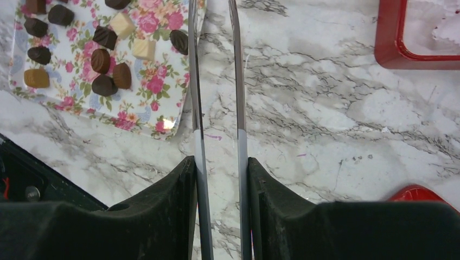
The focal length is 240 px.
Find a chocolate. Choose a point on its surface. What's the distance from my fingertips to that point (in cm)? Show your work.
Where the fingertips would meet: at (223, 161), depth: about 14.9 cm
Chocolate: at (36, 26), depth: about 34.8 cm
Ahead = object depth - fingertip depth = 34.8 - 14.9 = 19.9 cm
Right of the fingertips: about -28.7 cm
Down from the fingertips: about -17.5 cm
Distance = sqrt(ahead^2 + right^2 + down^2) = sqrt(19.9^2 + (-28.7)^2 + (-17.5)^2) = 39.1 cm
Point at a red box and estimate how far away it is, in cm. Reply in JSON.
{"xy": [395, 57], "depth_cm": 24.2}
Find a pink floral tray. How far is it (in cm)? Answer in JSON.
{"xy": [142, 109], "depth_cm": 34.5}
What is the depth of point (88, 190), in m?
0.383
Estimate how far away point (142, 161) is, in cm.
35.7
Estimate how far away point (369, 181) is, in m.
0.298
